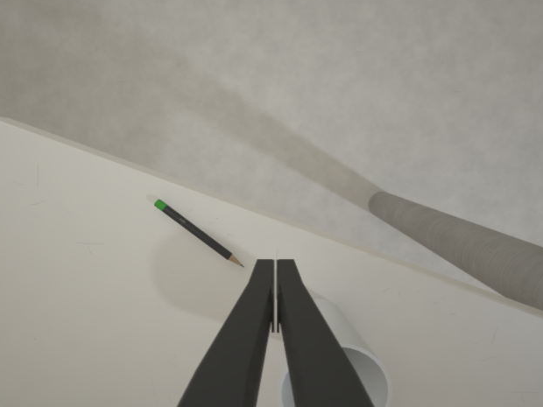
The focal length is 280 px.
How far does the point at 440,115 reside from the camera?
92.6 cm

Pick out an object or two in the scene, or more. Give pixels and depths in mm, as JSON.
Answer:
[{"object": "pen", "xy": [196, 231], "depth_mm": 266}]

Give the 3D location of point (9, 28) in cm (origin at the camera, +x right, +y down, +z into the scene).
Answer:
(-83.3, -55.6, 89.7)

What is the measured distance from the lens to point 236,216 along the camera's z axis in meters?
0.271

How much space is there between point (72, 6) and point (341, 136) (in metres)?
0.944

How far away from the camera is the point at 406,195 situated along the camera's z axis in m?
0.974

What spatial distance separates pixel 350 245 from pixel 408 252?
846 millimetres

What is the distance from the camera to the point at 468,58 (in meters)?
0.894

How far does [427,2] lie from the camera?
86.8cm

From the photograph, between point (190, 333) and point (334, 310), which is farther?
point (190, 333)

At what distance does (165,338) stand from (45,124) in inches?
39.56

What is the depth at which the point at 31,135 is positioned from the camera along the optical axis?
10.23 inches

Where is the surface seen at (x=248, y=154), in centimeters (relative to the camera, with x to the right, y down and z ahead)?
(-7.9, -16.6, 95.7)

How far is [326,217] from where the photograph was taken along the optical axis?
39.03 inches

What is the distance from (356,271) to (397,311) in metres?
0.061

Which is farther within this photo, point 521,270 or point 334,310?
point 521,270

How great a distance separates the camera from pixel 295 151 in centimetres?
95.3

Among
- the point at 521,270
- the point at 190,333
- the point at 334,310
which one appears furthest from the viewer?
the point at 521,270
